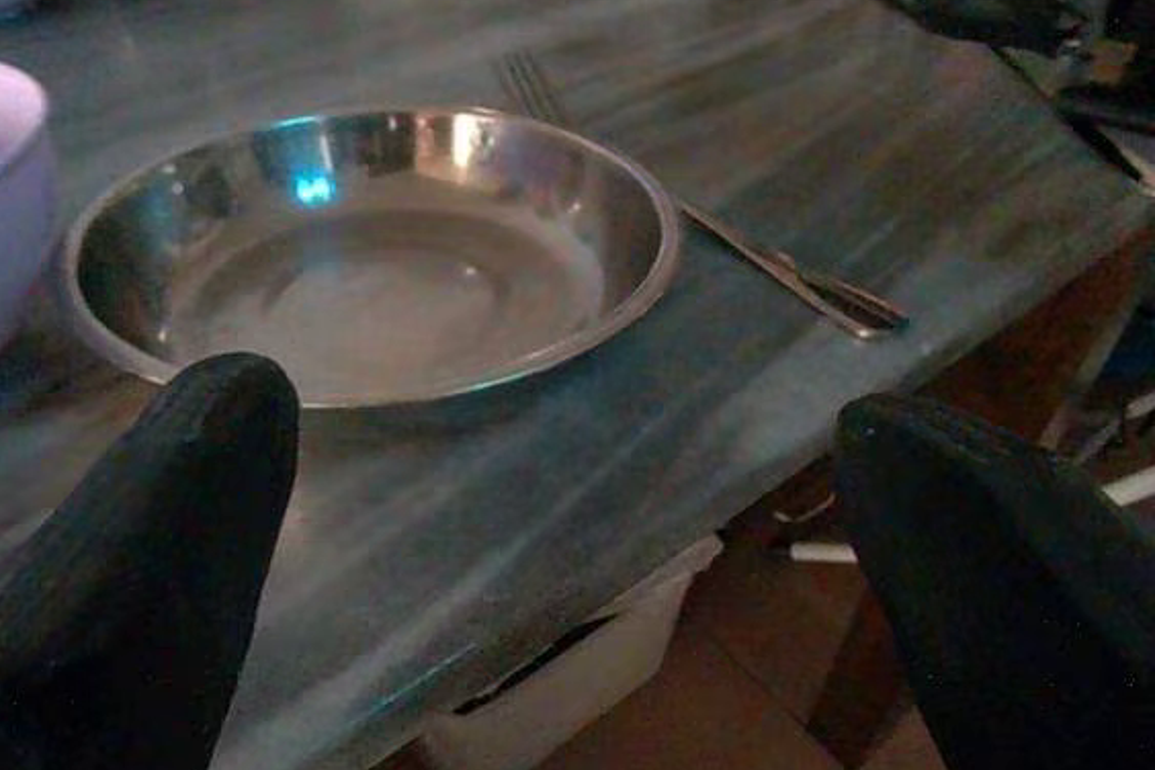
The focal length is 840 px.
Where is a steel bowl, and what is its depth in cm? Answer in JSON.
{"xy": [410, 257], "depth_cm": 25.7}
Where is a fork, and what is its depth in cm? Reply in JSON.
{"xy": [852, 308], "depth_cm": 24.3}
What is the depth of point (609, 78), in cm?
39.8
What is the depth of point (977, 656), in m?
0.073
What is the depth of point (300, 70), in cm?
40.7
